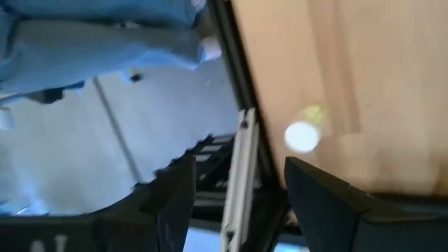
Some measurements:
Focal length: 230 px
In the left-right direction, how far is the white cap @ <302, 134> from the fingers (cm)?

5.2 centimeters right

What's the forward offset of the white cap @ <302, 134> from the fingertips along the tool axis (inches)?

About 2.8 inches

